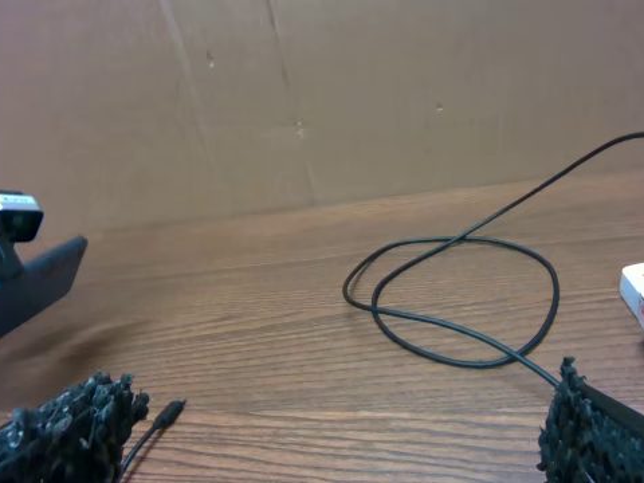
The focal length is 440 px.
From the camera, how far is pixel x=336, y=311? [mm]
416 mm
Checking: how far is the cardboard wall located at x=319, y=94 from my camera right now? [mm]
581 mm
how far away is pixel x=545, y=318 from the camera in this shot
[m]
0.345 m
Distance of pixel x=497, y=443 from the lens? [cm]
26.4 cm
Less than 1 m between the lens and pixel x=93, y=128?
Yes
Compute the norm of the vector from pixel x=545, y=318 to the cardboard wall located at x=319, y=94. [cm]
39.5 cm
